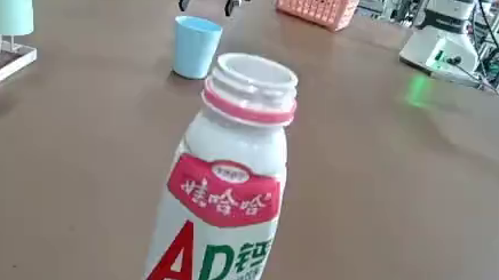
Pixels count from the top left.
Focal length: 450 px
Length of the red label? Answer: about 51 millimetres
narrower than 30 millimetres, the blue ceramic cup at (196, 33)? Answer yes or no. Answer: no
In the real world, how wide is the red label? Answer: about 30 millimetres
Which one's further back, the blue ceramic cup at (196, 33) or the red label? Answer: the blue ceramic cup
